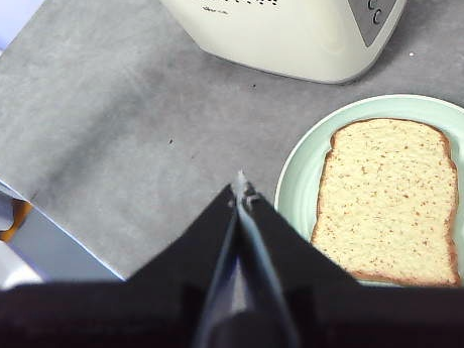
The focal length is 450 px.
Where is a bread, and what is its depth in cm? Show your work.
Position in the image: (387, 199)
Edge pixels: (318, 199), (457, 203)
Apparent span = √((457 - 318)² + (203 - 199)²) = 139 px
Real span ≈ 11.2 cm
Distance from the camera = focal length × real span / apparent span = 450 × 11.2 / 139 = 36.3 cm
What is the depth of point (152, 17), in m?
0.700
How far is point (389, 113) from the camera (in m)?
0.426
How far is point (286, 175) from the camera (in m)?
0.435
